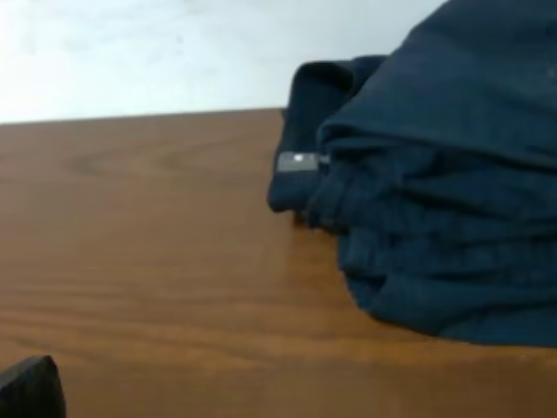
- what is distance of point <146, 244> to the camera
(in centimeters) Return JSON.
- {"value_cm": 46.8}
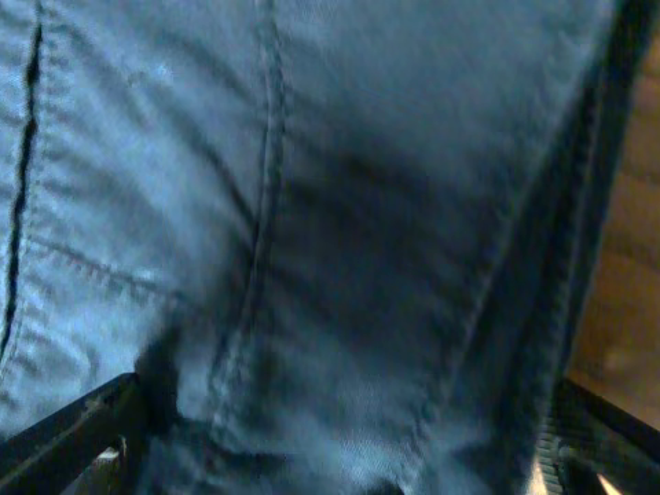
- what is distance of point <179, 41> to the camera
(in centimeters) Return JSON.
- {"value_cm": 8.8}
